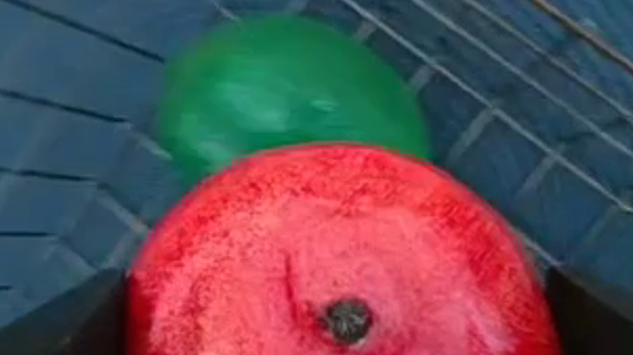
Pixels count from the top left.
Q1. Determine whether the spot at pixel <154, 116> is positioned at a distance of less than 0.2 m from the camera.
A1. Nope

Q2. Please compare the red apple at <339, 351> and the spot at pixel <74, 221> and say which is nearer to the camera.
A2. red apple at <339, 351>

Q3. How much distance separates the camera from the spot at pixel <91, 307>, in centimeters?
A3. 8.7

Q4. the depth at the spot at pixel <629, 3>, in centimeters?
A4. 22.0

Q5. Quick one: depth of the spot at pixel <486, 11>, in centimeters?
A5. 22.7

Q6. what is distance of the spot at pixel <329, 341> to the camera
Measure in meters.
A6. 0.088

